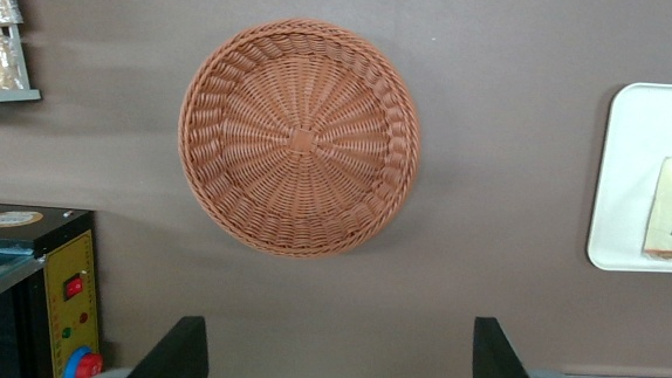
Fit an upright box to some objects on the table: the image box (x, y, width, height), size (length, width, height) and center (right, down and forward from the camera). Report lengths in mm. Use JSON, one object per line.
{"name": "round wicker basket", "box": [179, 19, 240, 238], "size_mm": [283, 283, 57], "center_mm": [-44, -59, 583]}

